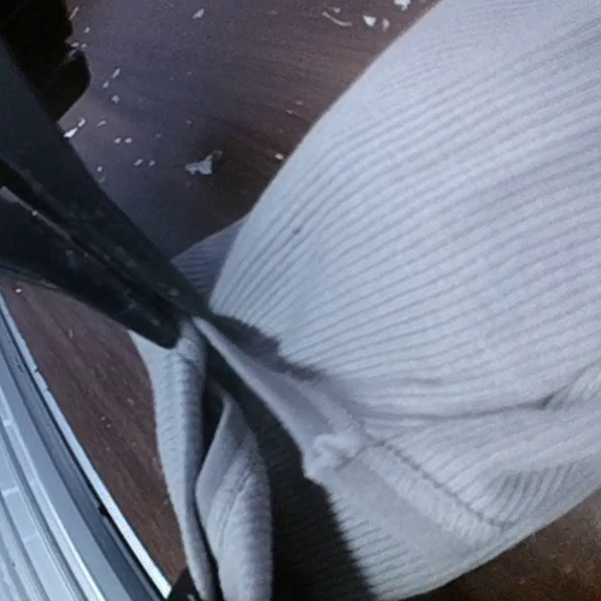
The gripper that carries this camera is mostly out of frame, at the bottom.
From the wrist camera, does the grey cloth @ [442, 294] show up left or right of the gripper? right
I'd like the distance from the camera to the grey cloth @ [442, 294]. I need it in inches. 2.6
